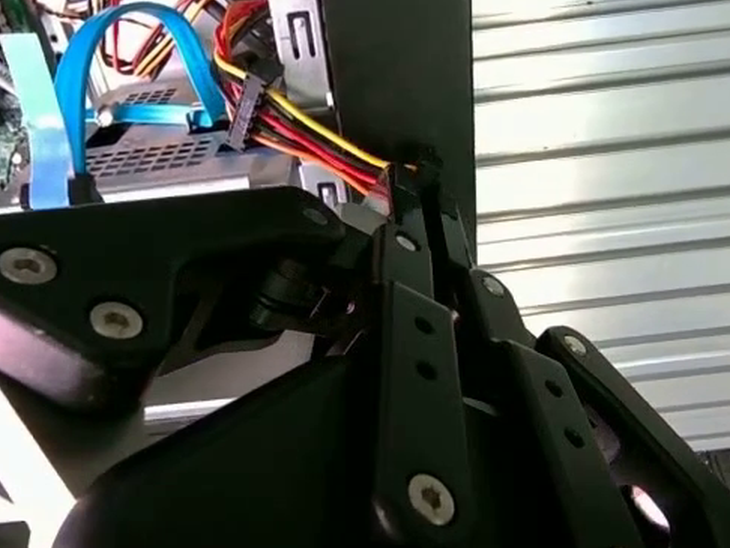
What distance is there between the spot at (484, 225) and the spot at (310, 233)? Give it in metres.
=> 0.29
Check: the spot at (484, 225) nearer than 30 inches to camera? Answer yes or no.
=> Yes.
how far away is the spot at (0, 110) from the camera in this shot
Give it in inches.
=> 12
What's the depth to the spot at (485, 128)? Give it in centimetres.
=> 34
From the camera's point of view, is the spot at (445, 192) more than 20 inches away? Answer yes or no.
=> No.
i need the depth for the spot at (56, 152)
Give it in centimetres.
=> 12
